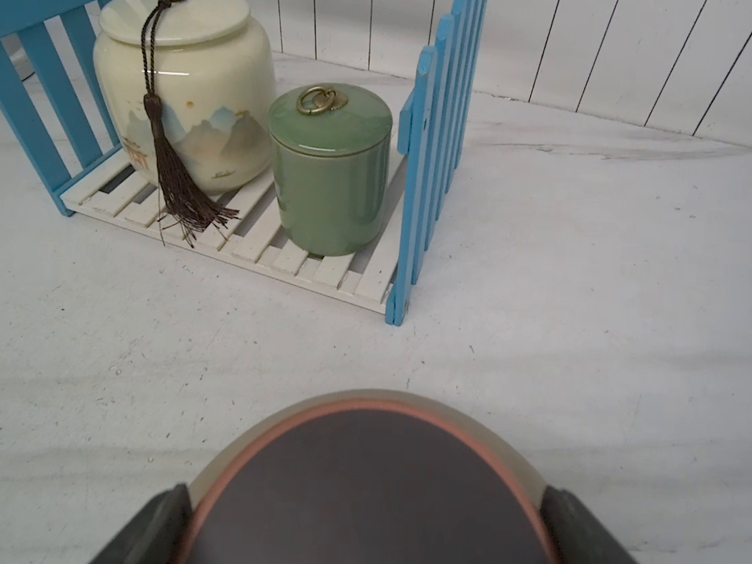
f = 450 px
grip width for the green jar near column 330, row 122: 7.4 cm.
